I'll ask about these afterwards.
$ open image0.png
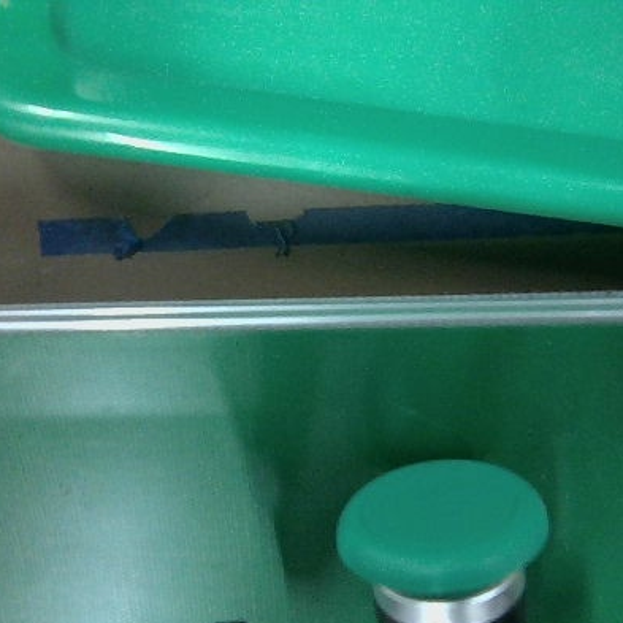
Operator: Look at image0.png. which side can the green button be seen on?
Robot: right
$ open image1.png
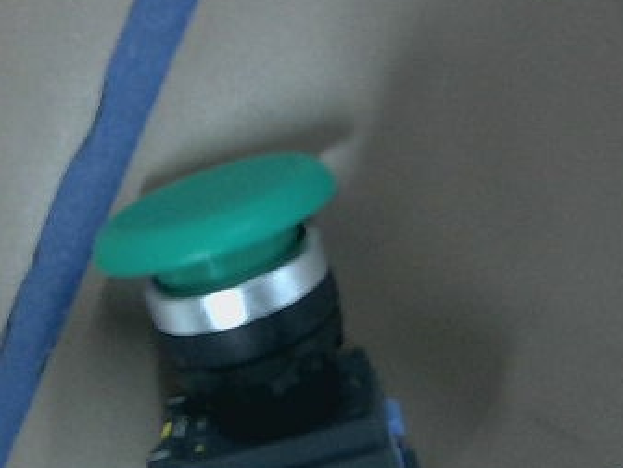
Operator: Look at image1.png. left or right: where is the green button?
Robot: left
